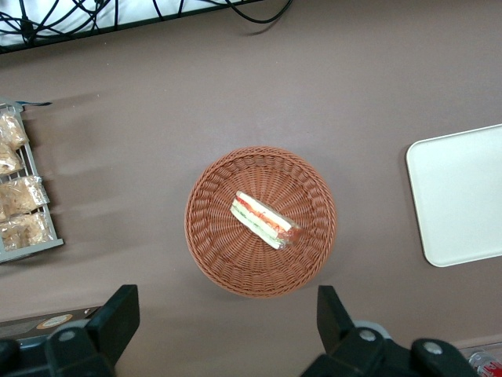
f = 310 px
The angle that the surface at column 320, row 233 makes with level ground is 55 degrees.
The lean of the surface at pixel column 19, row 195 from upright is 75 degrees.
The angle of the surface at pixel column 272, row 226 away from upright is 51 degrees.
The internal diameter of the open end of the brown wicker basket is 28 cm.
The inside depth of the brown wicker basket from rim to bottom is 5 cm.
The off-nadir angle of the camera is 2 degrees.
